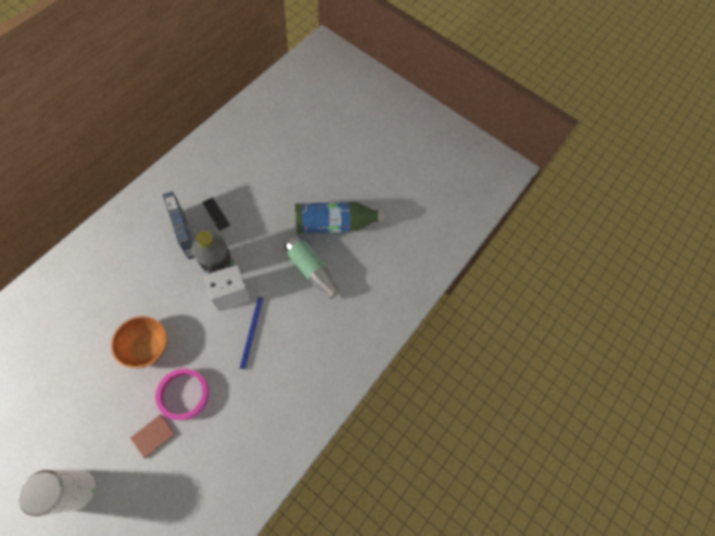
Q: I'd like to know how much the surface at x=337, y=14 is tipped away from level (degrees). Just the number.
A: 90
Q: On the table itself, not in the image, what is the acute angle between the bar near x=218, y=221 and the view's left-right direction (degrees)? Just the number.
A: 57
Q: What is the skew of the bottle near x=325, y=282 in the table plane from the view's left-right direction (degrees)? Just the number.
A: 51
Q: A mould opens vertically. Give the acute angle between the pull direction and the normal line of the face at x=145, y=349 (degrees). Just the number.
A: 1
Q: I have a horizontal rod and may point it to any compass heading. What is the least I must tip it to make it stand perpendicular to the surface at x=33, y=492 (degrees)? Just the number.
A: 90
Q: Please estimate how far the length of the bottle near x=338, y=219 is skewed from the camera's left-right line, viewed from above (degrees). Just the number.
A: 4
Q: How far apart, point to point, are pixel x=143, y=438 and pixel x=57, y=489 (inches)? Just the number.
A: 6
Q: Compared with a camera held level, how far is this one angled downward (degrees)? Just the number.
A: 67
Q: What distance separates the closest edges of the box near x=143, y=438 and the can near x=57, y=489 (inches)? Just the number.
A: 3
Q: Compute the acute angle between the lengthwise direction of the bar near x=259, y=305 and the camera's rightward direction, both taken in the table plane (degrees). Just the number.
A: 81
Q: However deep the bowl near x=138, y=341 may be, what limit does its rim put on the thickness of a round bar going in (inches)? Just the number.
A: 4
